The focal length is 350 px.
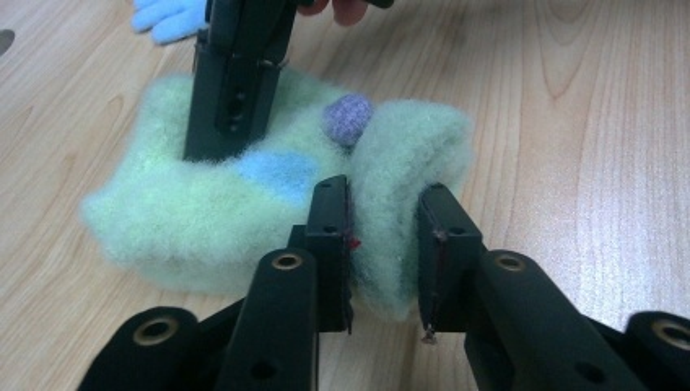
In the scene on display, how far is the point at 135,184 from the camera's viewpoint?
0.363 feet

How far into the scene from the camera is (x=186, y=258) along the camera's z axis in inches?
3.71

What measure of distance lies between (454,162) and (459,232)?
0.028 m

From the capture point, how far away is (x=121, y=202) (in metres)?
0.108

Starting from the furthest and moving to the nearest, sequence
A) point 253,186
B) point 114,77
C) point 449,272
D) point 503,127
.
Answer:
1. point 114,77
2. point 503,127
3. point 253,186
4. point 449,272

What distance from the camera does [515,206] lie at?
122 millimetres

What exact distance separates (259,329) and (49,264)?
15.6cm

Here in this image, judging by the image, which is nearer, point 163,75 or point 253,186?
point 253,186

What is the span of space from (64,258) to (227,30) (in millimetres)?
133

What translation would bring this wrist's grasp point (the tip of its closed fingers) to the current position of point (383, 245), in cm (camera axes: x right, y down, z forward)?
(0.0, 0.4, -2.9)

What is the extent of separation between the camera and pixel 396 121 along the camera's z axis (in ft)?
0.293

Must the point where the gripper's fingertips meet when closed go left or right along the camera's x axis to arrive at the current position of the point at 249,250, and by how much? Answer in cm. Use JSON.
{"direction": "left", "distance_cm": 3.3}

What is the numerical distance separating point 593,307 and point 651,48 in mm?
112

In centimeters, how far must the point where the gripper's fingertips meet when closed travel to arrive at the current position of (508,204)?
4.9

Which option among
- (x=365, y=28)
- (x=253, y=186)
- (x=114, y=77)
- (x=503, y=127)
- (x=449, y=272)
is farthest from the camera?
(x=114, y=77)

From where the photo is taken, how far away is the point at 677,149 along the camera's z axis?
12.0 cm

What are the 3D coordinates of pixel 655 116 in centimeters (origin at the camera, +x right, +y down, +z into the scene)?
(11.2, -2.9, 12.7)

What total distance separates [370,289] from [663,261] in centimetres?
9.1

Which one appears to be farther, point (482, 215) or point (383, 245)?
point (482, 215)

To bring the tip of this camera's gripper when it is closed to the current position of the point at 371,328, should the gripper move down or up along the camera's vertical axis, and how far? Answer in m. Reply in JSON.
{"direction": "down", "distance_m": 0.035}

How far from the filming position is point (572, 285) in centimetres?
10.7

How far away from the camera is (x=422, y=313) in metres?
0.083

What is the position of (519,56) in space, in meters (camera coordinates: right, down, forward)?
(0.077, -0.061, 0.154)

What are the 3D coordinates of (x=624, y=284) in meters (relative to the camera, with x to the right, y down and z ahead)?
(0.083, 0.026, 0.104)

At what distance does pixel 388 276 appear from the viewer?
0.085 metres

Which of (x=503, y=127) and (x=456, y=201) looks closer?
(x=456, y=201)

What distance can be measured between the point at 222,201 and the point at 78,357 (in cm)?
9.2
